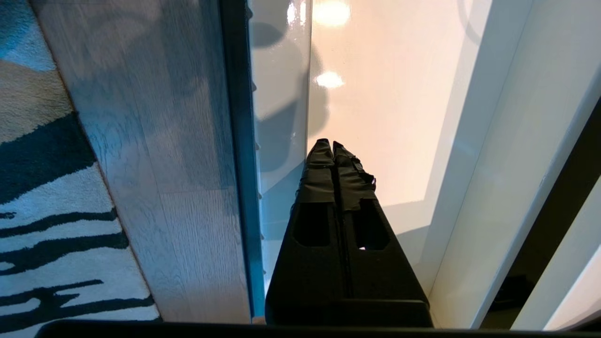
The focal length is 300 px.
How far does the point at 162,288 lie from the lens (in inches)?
27.21

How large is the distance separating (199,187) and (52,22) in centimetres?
32.4

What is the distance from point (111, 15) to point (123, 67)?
7.1cm

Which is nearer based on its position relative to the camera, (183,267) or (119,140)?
(119,140)

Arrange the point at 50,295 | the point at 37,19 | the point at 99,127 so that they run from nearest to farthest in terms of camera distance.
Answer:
the point at 37,19 → the point at 99,127 → the point at 50,295

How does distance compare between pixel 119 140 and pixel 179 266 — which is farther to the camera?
pixel 179 266

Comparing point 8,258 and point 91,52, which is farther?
point 8,258

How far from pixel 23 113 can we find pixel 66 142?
66mm

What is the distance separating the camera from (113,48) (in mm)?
434

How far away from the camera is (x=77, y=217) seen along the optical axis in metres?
0.555

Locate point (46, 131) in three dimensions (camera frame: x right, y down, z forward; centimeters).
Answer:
(-40.9, -6.4, 47.3)

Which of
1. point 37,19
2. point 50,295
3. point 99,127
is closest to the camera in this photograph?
point 37,19

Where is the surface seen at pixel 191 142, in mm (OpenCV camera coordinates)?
(-197, -51, 530)

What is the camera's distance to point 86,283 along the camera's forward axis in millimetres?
633

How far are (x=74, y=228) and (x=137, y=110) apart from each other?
0.277 meters

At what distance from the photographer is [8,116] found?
0.453m

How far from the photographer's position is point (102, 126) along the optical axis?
0.486 metres

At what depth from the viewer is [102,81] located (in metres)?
0.454

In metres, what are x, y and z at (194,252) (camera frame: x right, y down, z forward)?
(-0.237, 0.176, 0.656)

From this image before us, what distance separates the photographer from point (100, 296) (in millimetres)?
658

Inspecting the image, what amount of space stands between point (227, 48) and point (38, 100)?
29.6 cm

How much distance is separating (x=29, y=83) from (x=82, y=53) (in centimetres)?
9.3

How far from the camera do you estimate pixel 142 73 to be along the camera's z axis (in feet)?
1.505
